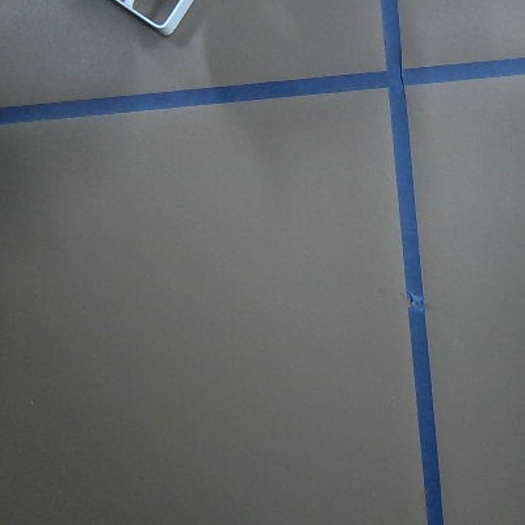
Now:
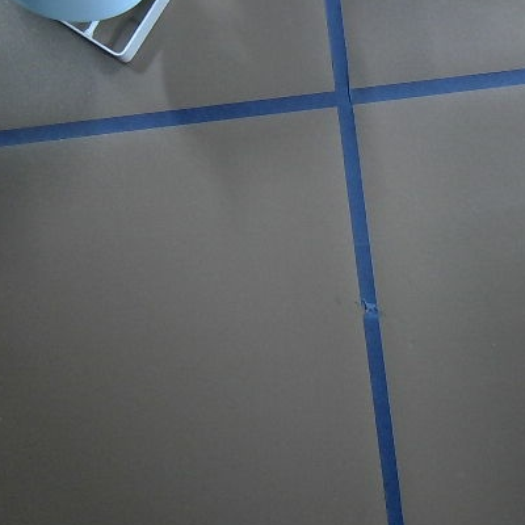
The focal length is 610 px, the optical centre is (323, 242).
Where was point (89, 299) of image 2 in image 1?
[125, 284]
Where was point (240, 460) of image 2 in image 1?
[277, 453]
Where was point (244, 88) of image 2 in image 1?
[291, 66]
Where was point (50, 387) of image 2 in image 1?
[83, 373]
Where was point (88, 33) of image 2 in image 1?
[128, 3]
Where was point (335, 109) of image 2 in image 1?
[386, 90]
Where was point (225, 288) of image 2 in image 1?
[265, 275]
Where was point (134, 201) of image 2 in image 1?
[172, 182]
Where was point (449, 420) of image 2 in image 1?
[495, 419]
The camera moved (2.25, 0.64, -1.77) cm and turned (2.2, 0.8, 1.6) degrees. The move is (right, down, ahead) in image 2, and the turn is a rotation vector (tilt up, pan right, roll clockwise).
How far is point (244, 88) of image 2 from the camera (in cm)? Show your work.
In image 1: (291, 66)
Lens distortion: small
Without the rotation = (291, 66) rotated by (-2.2, -0.8, -1.6) degrees = (278, 92)
Parallax in x = 278 - 244 = 34 px
Pixels from centre = 278 - 323 = -45 px
Depth = (focal length * move right - pixels from centre * move ahead) / parallax = (610 * 2.25 - (-45) * (-1.77)) / 34 = (1372.5 - 79.65) / 34 = 1292.85 / 34 = 38.0 cm
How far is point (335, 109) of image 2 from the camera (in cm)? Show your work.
In image 1: (386, 90)
Lens distortion: small
Without the rotation = (386, 90) rotated by (-2.2, -0.8, -1.6) degrees = (373, 113)
Parallax in x = 373 - 335 = 38 px
Pixels from centre = 373 - 323 = 50 px
Depth = (focal length * move right - pixels from centre * move ahead) / parallax = (610 * 2.25 - 50 * (-1.77)) / 38 = (1372.5 - (-88.5)) / 38 = 1461 / 38 = 38.4 cm
